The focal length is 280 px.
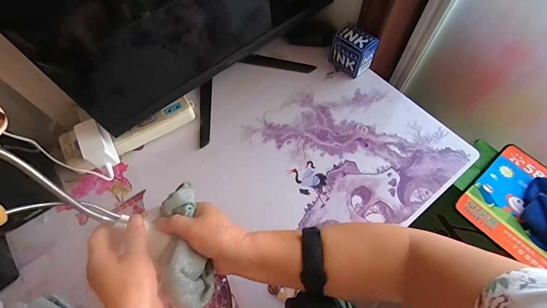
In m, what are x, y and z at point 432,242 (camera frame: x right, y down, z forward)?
(0.171, 0.095, 0.299)

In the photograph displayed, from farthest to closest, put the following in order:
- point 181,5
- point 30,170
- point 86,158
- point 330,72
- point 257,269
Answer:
point 181,5 → point 330,72 → point 86,158 → point 257,269 → point 30,170

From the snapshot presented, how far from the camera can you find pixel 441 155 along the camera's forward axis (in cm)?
48.7

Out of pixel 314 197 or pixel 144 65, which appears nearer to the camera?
pixel 314 197

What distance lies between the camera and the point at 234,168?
0.496 metres

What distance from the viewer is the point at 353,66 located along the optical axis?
21.39 inches

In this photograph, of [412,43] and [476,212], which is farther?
[412,43]

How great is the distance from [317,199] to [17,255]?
478 mm

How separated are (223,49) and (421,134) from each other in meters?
0.462

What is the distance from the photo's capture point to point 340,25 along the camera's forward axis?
574mm

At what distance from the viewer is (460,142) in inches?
19.36

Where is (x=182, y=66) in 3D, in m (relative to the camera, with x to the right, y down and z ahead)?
(-0.207, -0.197, 0.631)

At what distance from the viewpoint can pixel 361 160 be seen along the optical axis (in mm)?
489

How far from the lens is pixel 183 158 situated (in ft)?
1.666

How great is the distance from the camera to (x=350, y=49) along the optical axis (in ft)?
1.699

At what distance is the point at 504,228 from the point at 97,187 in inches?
28.48

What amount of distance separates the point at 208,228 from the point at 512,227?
0.530 metres

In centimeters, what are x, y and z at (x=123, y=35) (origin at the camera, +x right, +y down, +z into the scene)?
(-37.6, -29.6, 69.7)

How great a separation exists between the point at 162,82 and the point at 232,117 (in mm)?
193

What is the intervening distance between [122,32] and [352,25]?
564 mm

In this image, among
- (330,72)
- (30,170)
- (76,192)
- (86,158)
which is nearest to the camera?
(30,170)

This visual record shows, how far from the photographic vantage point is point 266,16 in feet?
2.260

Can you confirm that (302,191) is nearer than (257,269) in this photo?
No
